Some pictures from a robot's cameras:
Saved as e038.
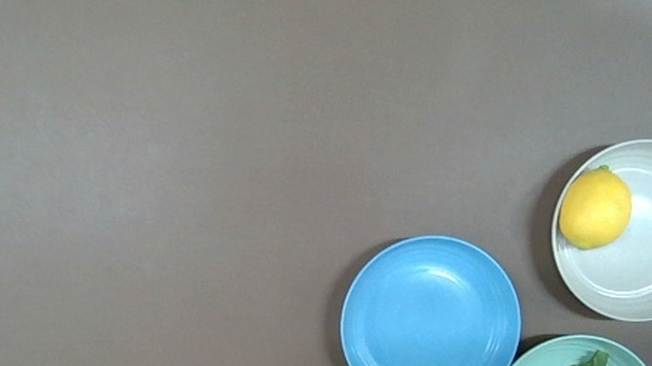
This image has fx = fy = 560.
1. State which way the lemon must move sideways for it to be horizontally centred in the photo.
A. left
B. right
A
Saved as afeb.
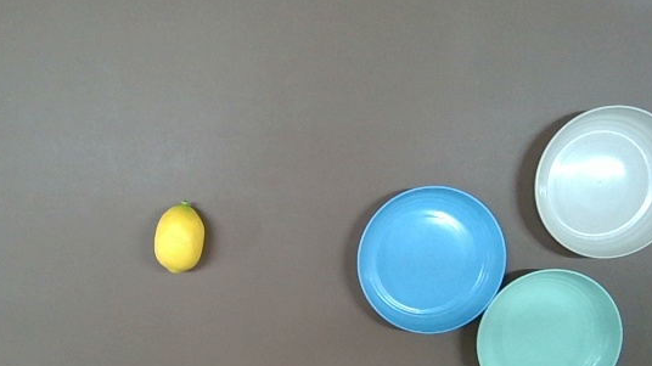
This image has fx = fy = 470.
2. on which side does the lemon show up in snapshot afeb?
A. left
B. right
A
